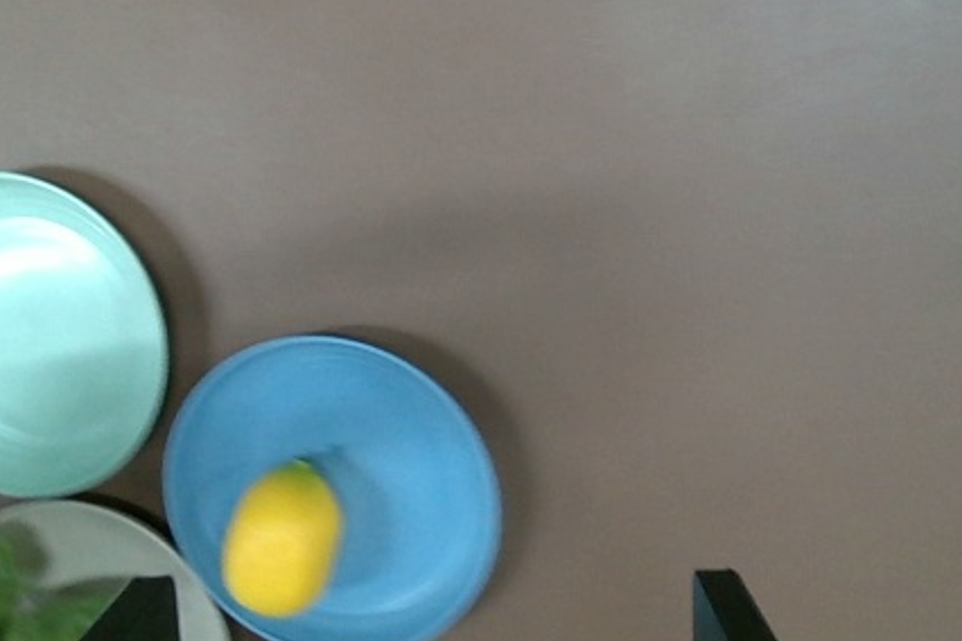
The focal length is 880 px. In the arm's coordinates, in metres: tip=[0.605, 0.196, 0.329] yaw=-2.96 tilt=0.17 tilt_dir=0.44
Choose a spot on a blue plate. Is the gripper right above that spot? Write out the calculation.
Blue plate: at (335, 402)
Going straight down, the gripper lands at: (571, 280)
Gap right in the picture ≈ -0.134 m
Gap up in the picture ≈ -0.072 m
Picture right, in the arm's axes = (cos(yaw), sin(yaw)) = (cos(-2.96), sin(-2.96)) = (-0.984, -0.181)
Picture up, in the arm's axes = (-sin(yaw), cos(yaw)) = (0.181, -0.984)
Move = gap right * picture right + gap up * picture up = -0.134 * (-0.984, -0.181) + (-0.072) * (0.181, -0.984) = (0.119, 0.095) m
New position = tip + move = (0.605, 0.196) + (0.119, 0.095) = (0.724, 0.291) m
Distance to move = sqrt(0.119^2 + 0.095^2) = 0.152 m
Lined up (within 0.02 m)? 0.152 >= 0.02, so no
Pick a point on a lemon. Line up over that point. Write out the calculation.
Lemon: at (283, 533)
Going straight down, the gripper lands at: (571, 280)
Gap right in the picture ≈ -0.147 m
Gap up in the picture ≈ -0.129 m
Picture right, in the arm's axes = (cos(yaw), sin(yaw)) = (cos(-2.96), sin(-2.96)) = (-0.984, -0.181)
Picture up, in the arm's axes = (-sin(yaw), cos(yaw)) = (0.181, -0.984)
Move = gap right * picture right + gap up * picture up = -0.147 * (-0.984, -0.181) + (-0.129) * (0.181, -0.984) = (0.121, 0.154) m
New position = tip + move = (0.605, 0.196) + (0.121, 0.154) = (0.726, 0.350) m
Distance to move = sqrt(0.121^2 + 0.154^2) = 0.196 m
Already lined up (within 0.02 m)? 0.196 >= 0.02, so no
